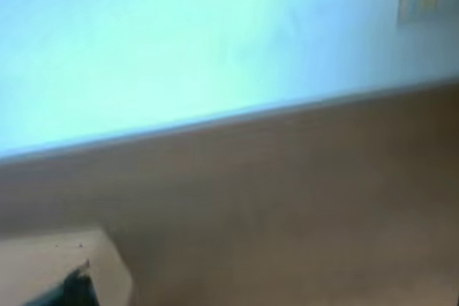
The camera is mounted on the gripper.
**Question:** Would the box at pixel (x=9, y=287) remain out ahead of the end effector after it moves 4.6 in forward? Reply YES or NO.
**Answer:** YES.

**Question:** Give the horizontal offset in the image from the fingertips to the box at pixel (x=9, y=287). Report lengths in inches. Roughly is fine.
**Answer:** 10 in to the left.

